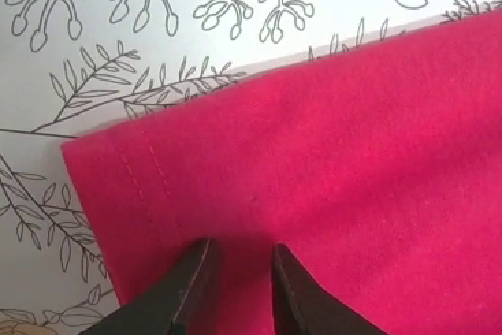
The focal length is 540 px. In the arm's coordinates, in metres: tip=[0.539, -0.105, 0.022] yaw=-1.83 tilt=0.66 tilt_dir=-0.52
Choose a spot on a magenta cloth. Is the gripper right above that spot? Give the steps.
Magenta cloth: at (479, 177)
Where the gripper would land: (239, 252)
Error right in the picture ≈ 0.072 m
Error up in the picture ≈ 0.018 m
Picture right, in the arm's axes = (cos(yaw), sin(yaw)) = (cos(-1.83), sin(-1.83)) = (-0.256, -0.967)
Picture up, in the arm's axes = (-sin(yaw), cos(yaw)) = (0.967, -0.256)
Move = error right * picture right + error up * picture up = 0.072 * (-0.256, -0.967) + 0.018 * (0.967, -0.256) = (-0.001, -0.074) m
Goal = tip + move = (0.539, -0.105) + (-0.001, -0.074) = (0.538, -0.179) m
Length of the move = sqrt((-0.001)^2 + (-0.074)^2) = 0.074 m
Lined up (within 0.02 m)? 0.074 >= 0.02, so no
